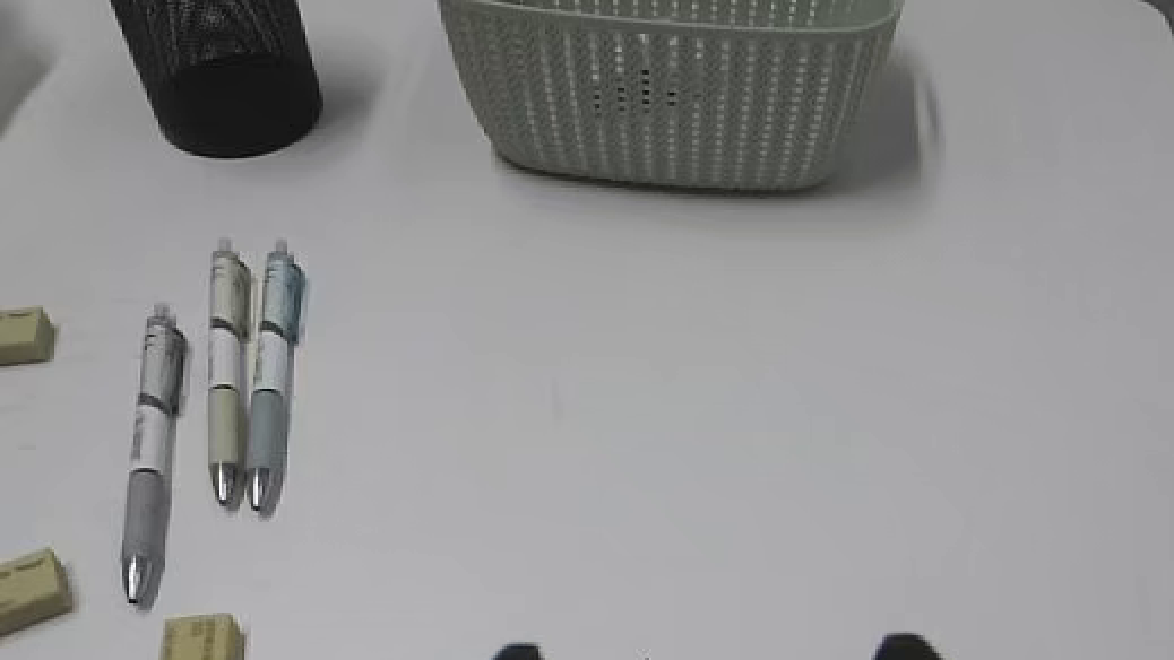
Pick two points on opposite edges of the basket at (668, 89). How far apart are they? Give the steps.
Physical span ~ 17.1 cm
Edges: (467, 96), (865, 96)
Apparent span = 865 - 467 = 398 px
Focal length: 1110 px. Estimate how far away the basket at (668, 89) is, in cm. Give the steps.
Distance = focal length * physical span / apparent span = 1110 * 17.1 / 398 = 47.7 cm
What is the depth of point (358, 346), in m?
0.440
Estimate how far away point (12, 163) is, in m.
0.496
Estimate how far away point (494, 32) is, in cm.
44.8
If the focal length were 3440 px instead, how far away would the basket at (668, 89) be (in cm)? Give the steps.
Distance = focal length * physical span / apparent span = 3440 * 17.1 / 398 = 147.8 cm
